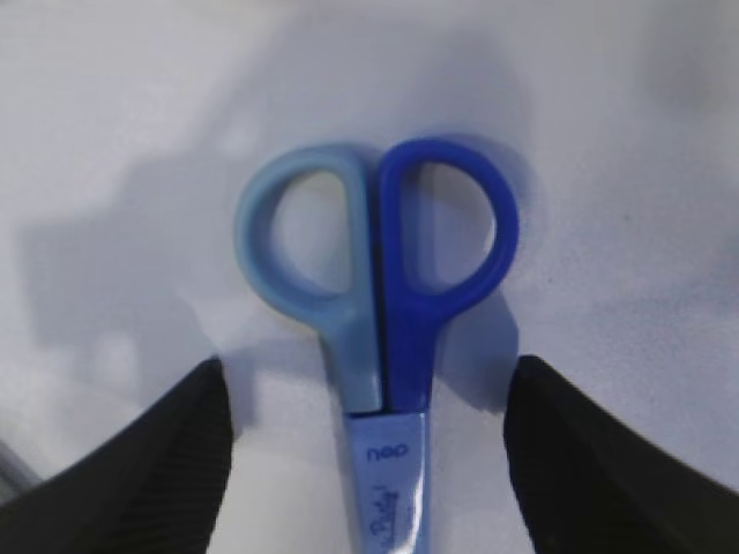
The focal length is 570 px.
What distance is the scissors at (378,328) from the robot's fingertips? 0.6in
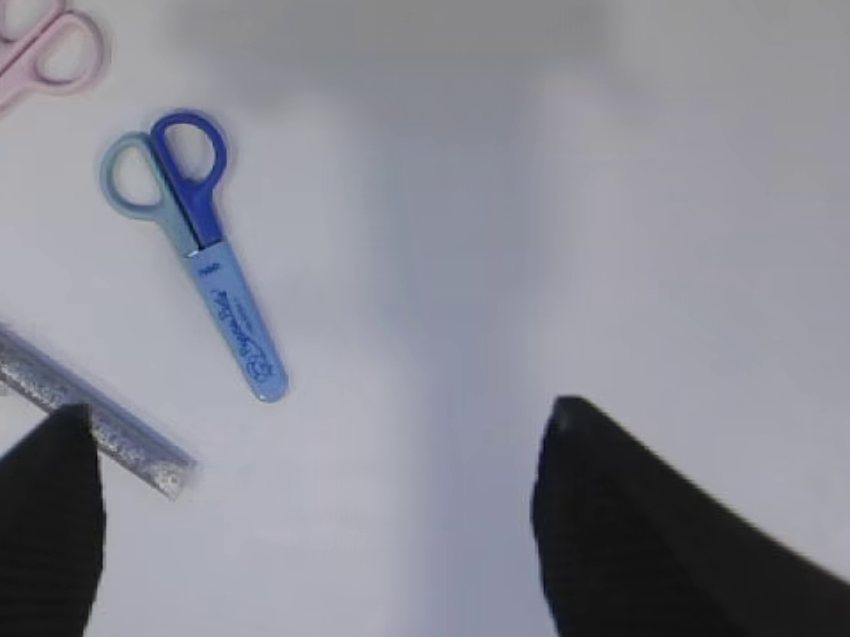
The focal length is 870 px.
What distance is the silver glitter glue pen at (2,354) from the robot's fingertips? 10.4in
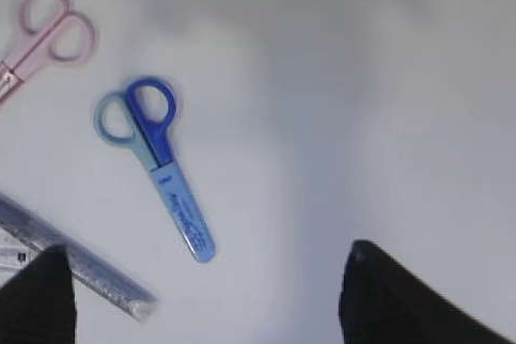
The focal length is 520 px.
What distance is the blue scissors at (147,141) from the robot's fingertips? 8.2in
